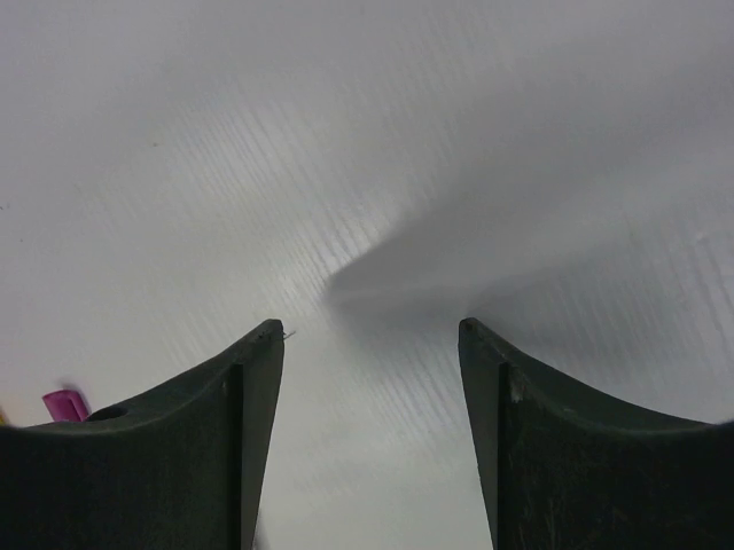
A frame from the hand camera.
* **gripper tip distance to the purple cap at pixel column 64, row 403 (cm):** 17.2
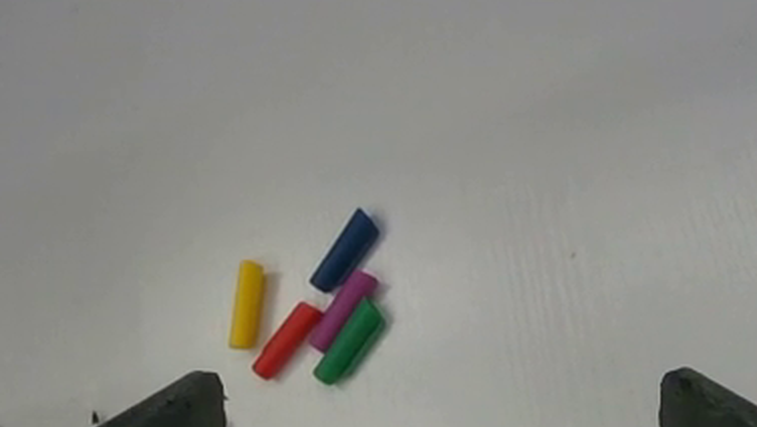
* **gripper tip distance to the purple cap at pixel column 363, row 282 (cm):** 21.1
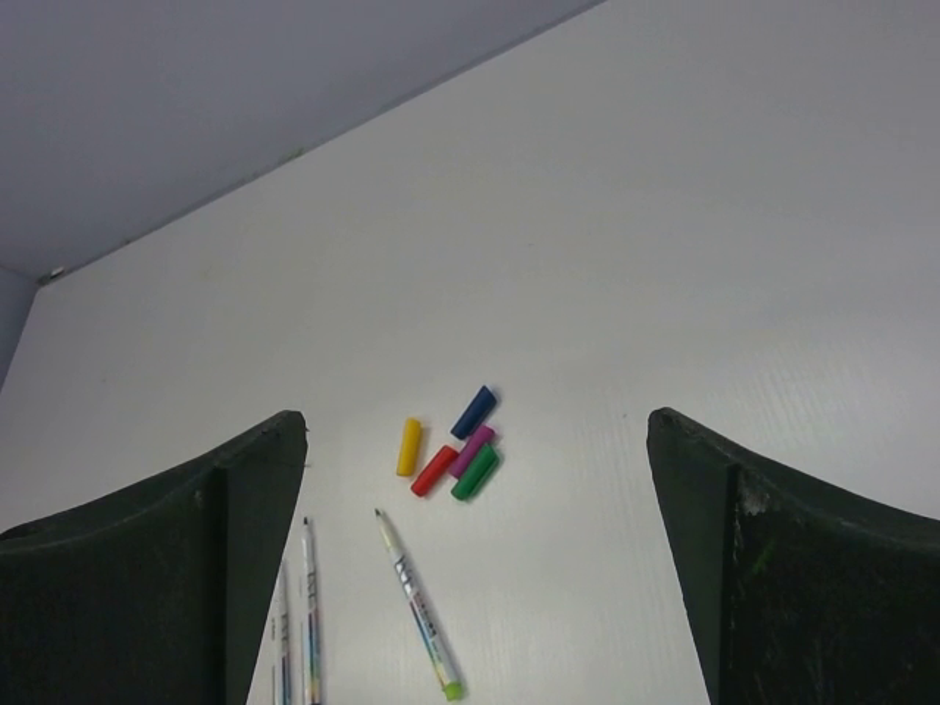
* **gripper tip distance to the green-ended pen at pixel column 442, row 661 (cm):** 26.0
